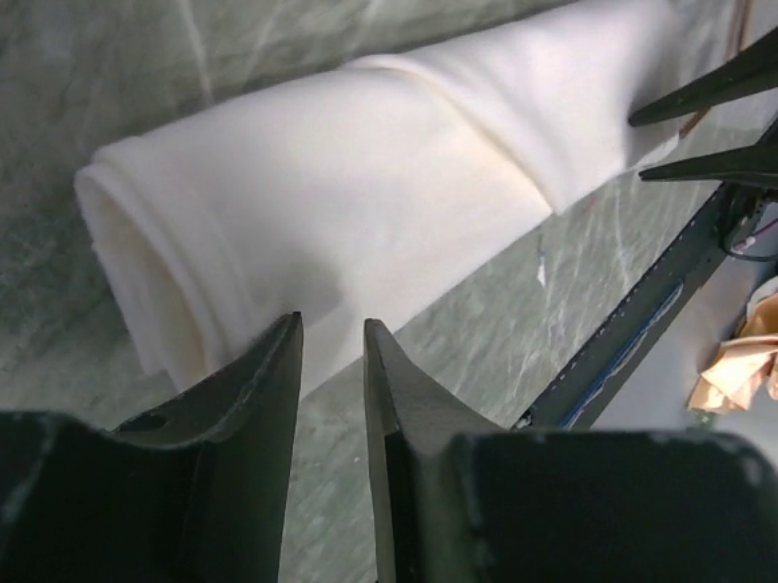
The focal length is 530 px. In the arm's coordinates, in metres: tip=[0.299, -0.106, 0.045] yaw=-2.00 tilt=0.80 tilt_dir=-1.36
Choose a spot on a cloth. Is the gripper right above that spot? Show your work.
Cloth: pixel (337, 195)
Where the gripper would land: (320, 319)
Error right in the picture: about 0.012 m
Error up in the picture: about 0.034 m
Picture right, in the arm's axes = (cos(yaw), sin(yaw)) = (cos(-2.00), sin(-2.00)) = (-0.416, -0.909)
Picture up, in the arm's axes = (-sin(yaw), cos(yaw)) = (0.909, -0.416)
Move = error right * picture right + error up * picture up = 0.012 * (-0.416, -0.909) + 0.034 * (0.909, -0.416) = (0.026, -0.025) m
Target = tip + move = (0.299, -0.106) + (0.026, -0.025) = (0.325, -0.131) m
Distance to move = sqrt(0.026^2 + (-0.025)^2) = 0.036 m
Lined up (within 0.02 m)? 0.036 >= 0.02, so no
